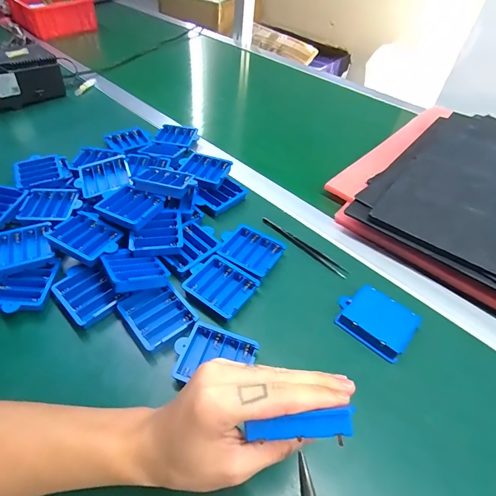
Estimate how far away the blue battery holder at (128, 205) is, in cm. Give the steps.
Opposite edges: (93, 208), (164, 198)
True span across the view ≈ 9.2 cm
Apparent span = √((164 − 93)² + (208 − 198)²) = 72 px
Focal length ≈ 340 px
Distance from the camera = focal length × true span ÷ apparent span = 340 × 9.2 ÷ 72 = 43.4 cm
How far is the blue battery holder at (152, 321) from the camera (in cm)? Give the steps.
Opposite edges: (129, 330), (182, 296)
True span across the view ≈ 6.8 cm
Apparent span = √((182 − 129)² + (330 − 296)²) = 63 px
Distance from the camera = focal length × true span ÷ apparent span = 340 × 6.8 ÷ 63 = 36.7 cm
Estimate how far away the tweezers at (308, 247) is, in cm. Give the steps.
Opposite edges: (264, 217), (346, 276)
True span across the view ≈ 13.4 cm
Apparent span = √((346 − 264)² + (276 − 217)²) = 101 px
Distance from the camera = focal length × true span ÷ apparent span = 340 × 13.4 ÷ 101 = 45.1 cm
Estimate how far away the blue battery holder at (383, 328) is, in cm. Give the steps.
Opposite edges: (340, 297), (409, 343)
True span across the view ≈ 9.2 cm
Apparent span = √((409 − 340)² + (343 − 297)²) = 83 px
Distance from the camera = focal length × true span ÷ apparent span = 340 × 9.2 ÷ 83 = 37.7 cm
